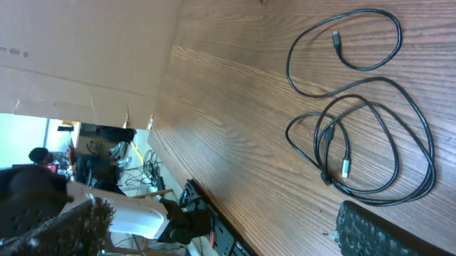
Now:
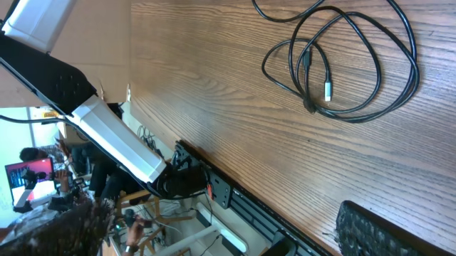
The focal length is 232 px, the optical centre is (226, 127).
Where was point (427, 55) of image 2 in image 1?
[444, 158]
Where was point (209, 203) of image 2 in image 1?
[202, 244]
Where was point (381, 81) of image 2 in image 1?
[399, 171]
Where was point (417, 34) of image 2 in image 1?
[435, 136]
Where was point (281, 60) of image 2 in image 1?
[304, 129]
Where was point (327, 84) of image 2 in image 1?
[346, 161]
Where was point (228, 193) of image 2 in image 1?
[230, 245]
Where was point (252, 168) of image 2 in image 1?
[259, 225]
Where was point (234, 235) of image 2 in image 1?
out of view
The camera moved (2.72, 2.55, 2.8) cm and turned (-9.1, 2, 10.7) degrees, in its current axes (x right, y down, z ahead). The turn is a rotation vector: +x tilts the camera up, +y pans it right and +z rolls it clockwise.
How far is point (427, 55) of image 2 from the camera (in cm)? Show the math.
Match in image 1: (444, 158)
Lens distortion: small
With the camera's turn undone = (444, 158) rotated by (9.1, -2, -10.7) degrees = (429, 82)
Parallax in y = 82 - 55 = 27 px
Pixels from centre = 82 - 127 = -45 px
Depth = (focal length × move down - pixels from centre × move ahead) / parallax = (232 × 2.55 - (-45) × 2.8) / 27 = (591.6 - (-126)) / 27 = 717.6 / 27 = 26.6 cm
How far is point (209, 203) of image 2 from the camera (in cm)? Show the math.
Match in image 1: (202, 244)
Lens distortion: small
With the camera's turn undone = (202, 244) rotated by (9.1, -2, -10.7) degrees = (213, 204)
Parallax in x = 213 - 209 = 4 px, too small to triangulate
Estimated depth ≈ 212.1 cm
